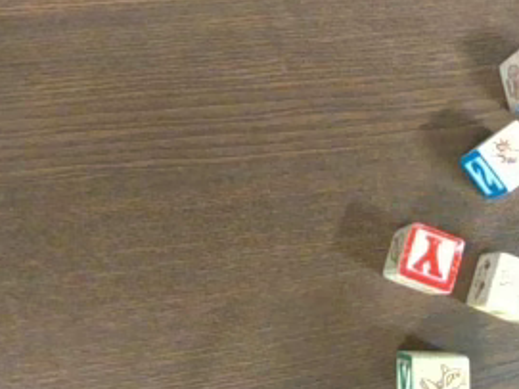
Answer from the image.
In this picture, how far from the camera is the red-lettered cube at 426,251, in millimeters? 331mm
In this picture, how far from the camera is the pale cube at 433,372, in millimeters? 319mm
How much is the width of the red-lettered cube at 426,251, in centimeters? 4cm
